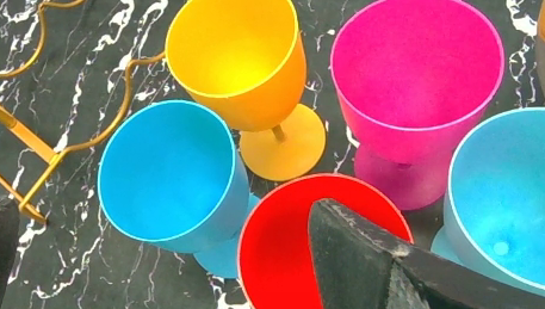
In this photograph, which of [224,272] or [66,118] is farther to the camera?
[66,118]

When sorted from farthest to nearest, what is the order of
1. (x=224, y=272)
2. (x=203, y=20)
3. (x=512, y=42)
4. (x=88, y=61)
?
(x=88, y=61), (x=512, y=42), (x=224, y=272), (x=203, y=20)

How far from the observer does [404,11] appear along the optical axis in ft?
1.00

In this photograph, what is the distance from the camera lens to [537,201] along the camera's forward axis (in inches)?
12.70

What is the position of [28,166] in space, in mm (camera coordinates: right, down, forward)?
(-252, 12, 502)

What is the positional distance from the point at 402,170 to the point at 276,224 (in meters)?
0.17

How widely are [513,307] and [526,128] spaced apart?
0.726ft

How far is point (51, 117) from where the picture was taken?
518mm

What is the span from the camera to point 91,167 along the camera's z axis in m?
0.49

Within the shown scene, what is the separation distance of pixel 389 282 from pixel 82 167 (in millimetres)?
443

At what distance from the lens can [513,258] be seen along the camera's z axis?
0.35 meters

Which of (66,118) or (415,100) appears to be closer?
(415,100)

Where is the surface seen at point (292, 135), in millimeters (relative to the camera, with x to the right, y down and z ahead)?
(16, -17, 457)

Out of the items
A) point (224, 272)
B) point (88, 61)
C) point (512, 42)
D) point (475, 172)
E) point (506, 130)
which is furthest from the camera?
point (88, 61)

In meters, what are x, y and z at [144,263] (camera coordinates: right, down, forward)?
(-0.112, 0.095, 0.441)

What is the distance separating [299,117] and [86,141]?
0.701 feet

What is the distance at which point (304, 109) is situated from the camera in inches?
18.28

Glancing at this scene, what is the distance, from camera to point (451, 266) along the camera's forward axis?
0.317 feet

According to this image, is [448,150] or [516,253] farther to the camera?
[516,253]

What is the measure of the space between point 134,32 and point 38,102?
0.13m

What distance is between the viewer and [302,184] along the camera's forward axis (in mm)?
271

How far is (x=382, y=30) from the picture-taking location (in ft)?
1.04

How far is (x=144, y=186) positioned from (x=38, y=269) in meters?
0.20
